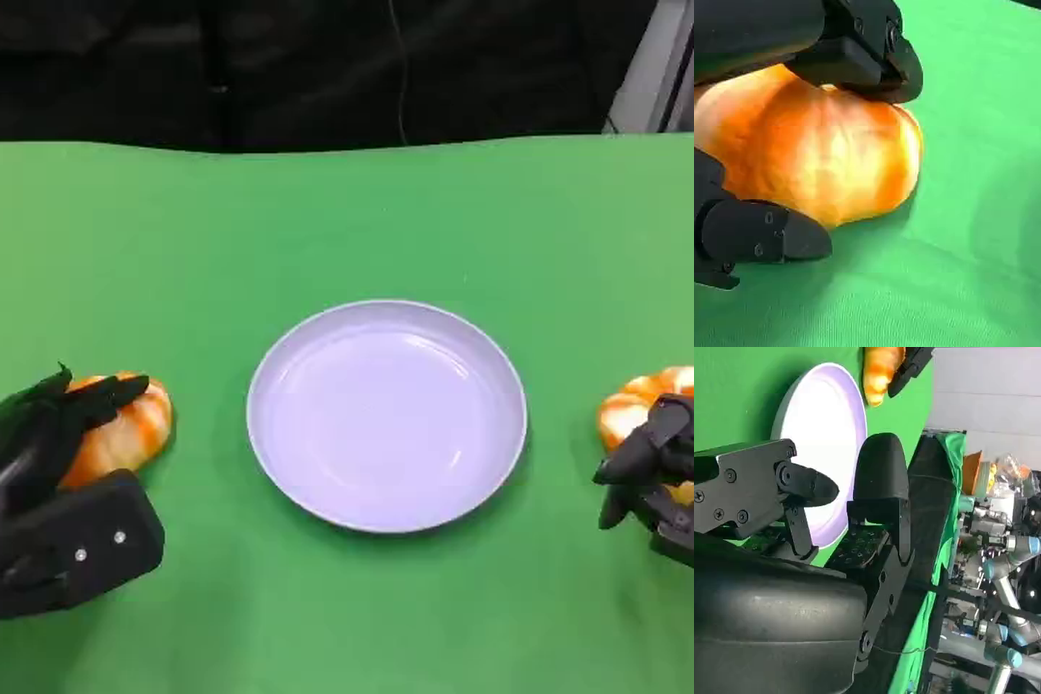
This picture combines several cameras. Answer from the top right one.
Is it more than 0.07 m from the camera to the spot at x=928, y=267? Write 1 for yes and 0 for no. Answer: 1
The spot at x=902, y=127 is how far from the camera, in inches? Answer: I'd estimate 6.5 in.
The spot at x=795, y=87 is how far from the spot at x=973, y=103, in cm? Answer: Just about 15.6 cm.
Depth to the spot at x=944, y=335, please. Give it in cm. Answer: The spot at x=944, y=335 sits about 14.9 cm away.
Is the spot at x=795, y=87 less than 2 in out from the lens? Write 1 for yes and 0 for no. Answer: 0
